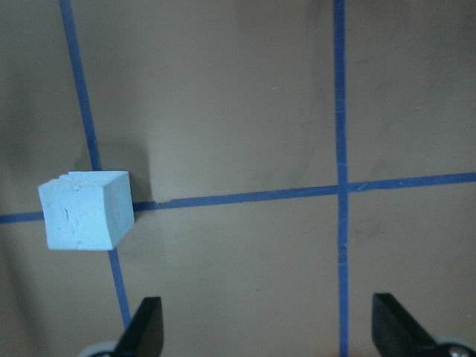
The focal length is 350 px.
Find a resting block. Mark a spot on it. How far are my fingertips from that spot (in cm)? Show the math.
Where the fingertips would meet: pixel (264, 303), depth ≈ 16.0 cm
Resting block: pixel (88, 213), depth ≈ 29.9 cm
Ahead = object depth - fingertip depth = 29.9 - 16.0 = 13.9 cm
Right of the fingertips ≈ -14.3 cm
Down from the fingertips ≈ -2.7 cm
Distance = sqrt(ahead^2 + right^2 + down^2) = sqrt(13.9^2 + (-14.3)^2 + (-2.7)^2) = 20.1 cm
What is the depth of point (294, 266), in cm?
37.1
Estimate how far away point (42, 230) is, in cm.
37.4
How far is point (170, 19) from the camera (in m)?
0.312
